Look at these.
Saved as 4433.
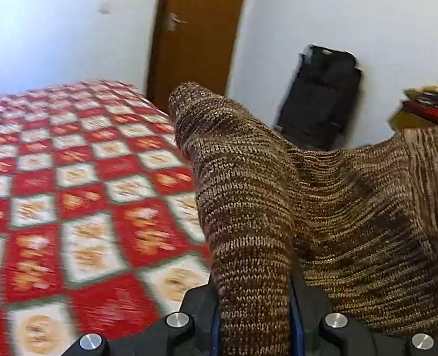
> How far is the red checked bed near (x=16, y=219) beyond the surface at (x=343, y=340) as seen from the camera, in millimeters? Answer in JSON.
{"estimate_mm": 352}
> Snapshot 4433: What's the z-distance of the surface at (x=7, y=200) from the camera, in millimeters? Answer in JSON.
{"estimate_mm": 438}
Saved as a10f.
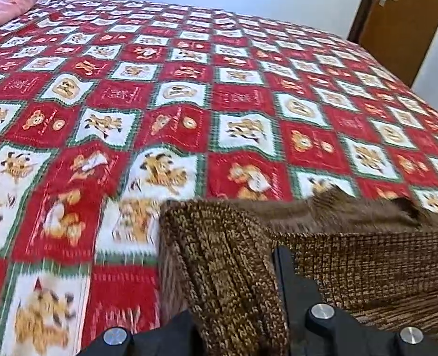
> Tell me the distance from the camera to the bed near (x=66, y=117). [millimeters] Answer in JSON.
{"estimate_mm": 359}
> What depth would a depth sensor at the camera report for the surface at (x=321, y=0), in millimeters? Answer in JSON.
{"estimate_mm": 1858}
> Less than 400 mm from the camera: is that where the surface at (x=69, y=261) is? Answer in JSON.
{"estimate": true}
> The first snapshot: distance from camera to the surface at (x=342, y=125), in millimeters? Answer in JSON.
{"estimate_mm": 1795}
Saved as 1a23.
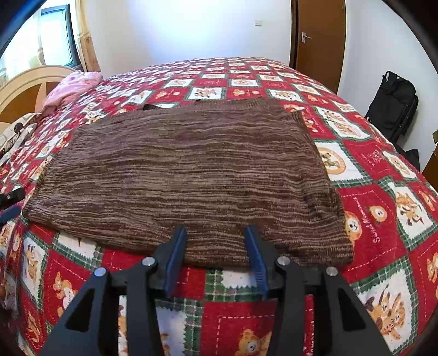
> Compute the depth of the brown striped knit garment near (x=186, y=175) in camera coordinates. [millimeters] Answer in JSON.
{"estimate_mm": 162}
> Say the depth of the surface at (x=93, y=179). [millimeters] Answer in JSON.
{"estimate_mm": 164}
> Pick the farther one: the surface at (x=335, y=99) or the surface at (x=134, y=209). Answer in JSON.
{"estimate": "surface at (x=335, y=99)"}
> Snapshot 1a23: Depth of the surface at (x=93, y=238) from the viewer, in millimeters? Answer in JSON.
{"estimate_mm": 121}
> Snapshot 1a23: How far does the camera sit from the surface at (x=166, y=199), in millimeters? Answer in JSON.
{"estimate_mm": 147}
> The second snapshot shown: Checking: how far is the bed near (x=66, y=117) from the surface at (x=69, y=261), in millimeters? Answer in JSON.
{"estimate_mm": 229}
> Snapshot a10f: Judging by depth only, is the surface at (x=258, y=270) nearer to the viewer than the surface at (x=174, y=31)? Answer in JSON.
{"estimate": true}
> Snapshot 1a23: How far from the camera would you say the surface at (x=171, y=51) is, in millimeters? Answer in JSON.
{"estimate_mm": 1570}
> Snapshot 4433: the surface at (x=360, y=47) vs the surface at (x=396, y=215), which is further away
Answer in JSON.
{"estimate": "surface at (x=360, y=47)"}
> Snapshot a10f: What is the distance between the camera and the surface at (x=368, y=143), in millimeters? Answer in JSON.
{"estimate_mm": 424}
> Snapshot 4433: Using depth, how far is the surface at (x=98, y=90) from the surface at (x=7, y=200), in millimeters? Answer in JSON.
{"estimate_mm": 840}
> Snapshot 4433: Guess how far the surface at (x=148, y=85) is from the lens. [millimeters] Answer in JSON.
{"estimate_mm": 2425}
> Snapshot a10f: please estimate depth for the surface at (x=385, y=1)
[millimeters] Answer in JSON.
{"estimate_mm": 1755}
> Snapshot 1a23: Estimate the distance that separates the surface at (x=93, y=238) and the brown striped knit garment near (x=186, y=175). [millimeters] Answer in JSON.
{"estimate_mm": 111}
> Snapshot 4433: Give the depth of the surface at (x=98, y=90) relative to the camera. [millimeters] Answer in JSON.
{"estimate_mm": 1153}
